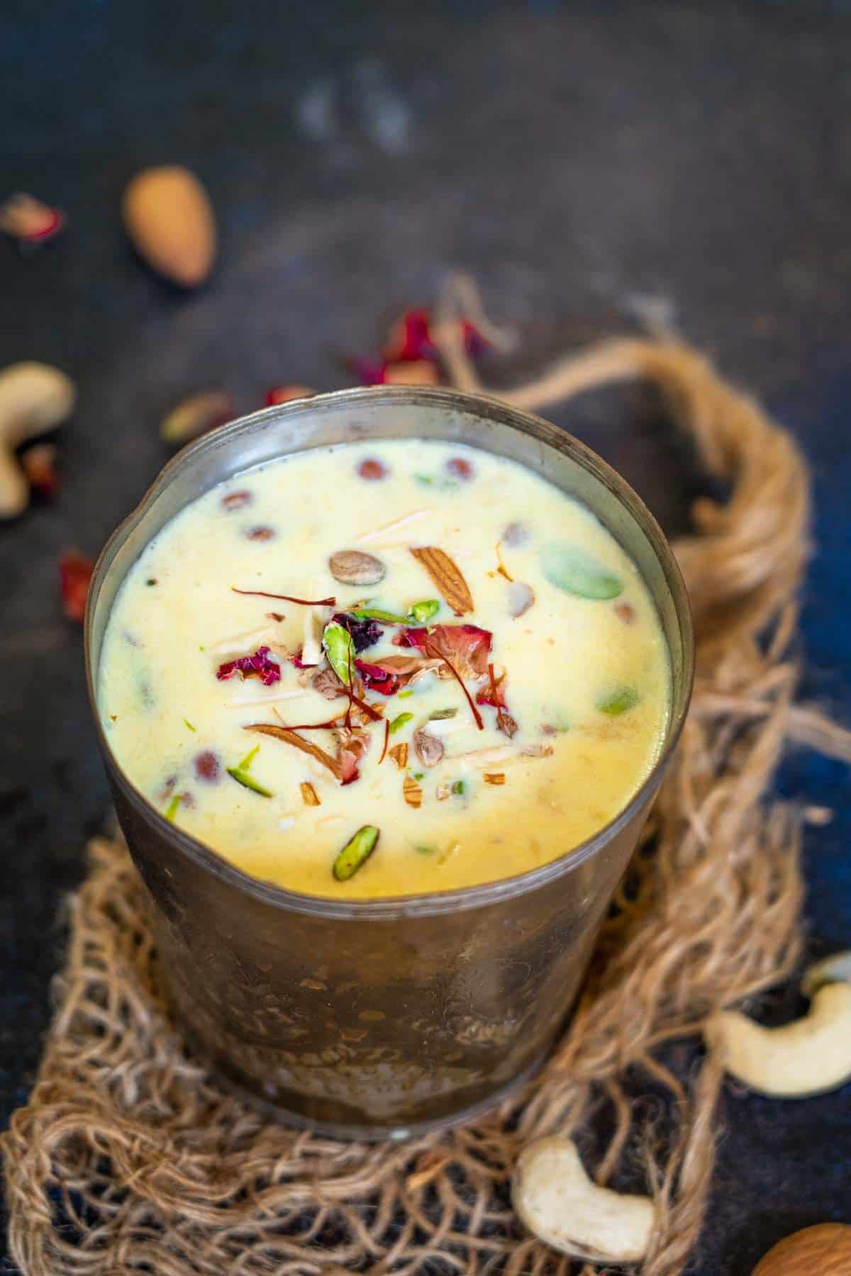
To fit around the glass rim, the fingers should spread 3 inches.
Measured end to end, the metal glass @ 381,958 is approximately 4 inches.
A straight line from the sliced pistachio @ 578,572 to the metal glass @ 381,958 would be 3 inches long.
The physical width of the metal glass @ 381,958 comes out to 3 inches.
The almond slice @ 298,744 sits 12 inches from the camera.
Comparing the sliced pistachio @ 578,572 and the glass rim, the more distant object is the sliced pistachio.
